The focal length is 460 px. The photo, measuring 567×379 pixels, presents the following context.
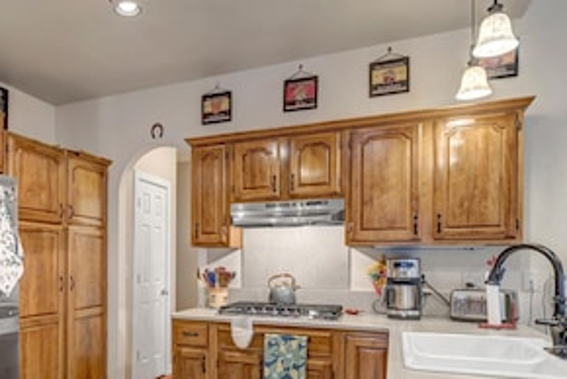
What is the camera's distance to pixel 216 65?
12.3 feet

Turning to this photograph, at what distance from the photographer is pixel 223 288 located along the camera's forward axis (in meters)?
3.55

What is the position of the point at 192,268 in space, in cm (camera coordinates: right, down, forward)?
(-108, 93, 522)

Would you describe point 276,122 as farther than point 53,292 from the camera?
Yes

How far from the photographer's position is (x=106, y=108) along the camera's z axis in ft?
13.7

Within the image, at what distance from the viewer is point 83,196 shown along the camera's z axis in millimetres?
3680

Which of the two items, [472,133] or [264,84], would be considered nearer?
[472,133]

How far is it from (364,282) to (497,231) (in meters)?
0.86

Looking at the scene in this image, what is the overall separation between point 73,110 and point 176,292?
2.31m

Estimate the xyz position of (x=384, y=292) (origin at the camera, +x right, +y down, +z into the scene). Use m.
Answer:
(0.62, 0.71, 3.30)

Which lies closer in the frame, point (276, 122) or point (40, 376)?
point (40, 376)

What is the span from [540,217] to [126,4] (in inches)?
111

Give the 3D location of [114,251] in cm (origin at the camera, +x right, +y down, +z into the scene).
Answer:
(-155, 56, 394)

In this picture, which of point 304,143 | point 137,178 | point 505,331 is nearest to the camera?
point 505,331

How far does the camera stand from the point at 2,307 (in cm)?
249

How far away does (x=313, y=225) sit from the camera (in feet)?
11.6

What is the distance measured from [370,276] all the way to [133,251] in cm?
209

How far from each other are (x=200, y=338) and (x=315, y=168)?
4.63 ft

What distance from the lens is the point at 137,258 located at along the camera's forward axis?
166 inches

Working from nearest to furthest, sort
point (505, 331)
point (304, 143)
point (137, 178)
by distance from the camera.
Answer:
point (505, 331)
point (304, 143)
point (137, 178)

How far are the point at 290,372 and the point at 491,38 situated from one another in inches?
78.0

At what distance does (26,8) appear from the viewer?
105 inches

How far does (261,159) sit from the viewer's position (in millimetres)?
3452
